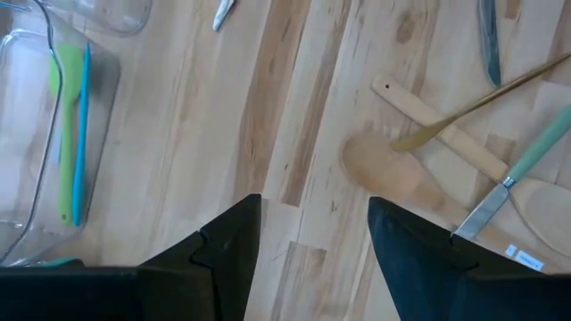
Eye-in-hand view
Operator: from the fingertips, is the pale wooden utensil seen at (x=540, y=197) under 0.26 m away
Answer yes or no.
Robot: No.
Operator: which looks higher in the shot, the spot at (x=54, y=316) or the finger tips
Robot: In the shot, the finger tips appear higher than the spot at (x=54, y=316).
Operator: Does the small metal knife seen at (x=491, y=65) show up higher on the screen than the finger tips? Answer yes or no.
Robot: Yes.
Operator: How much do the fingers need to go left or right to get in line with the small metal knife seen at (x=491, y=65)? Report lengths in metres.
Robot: The side offset from the fingertips to the small metal knife seen at (x=491, y=65) works out to 0.212 m right.
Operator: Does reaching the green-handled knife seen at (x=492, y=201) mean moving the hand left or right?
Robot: In this image, the green-handled knife seen at (x=492, y=201) sits on the gripper's right.
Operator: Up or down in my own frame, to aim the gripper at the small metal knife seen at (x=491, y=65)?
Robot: In the gripper frame, the vertical direction toward the small metal knife seen at (x=491, y=65) is up.
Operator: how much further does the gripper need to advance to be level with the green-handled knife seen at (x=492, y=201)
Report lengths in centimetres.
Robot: Counting only the direction the gripper points, the green-handled knife seen at (x=492, y=201) is ahead of the jaw tips by 18.0 cm.
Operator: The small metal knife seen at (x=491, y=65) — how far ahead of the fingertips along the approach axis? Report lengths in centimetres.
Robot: The forward distance from the fingertips along the gripper's axis to the small metal knife seen at (x=491, y=65) is 23.6 cm.
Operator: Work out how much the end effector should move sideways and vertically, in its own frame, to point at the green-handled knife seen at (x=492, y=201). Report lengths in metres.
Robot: Aligning the claw with the green-handled knife seen at (x=492, y=201) in the gripper's frame takes 0.211 m right and 0.090 m down.
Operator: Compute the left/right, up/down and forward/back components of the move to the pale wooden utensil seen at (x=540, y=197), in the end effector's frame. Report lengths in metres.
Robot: Measured from the fingertips in the end effector's frame, the pale wooden utensil seen at (x=540, y=197) lies 0.265 m right, 0.087 m down and 0.185 m forward.
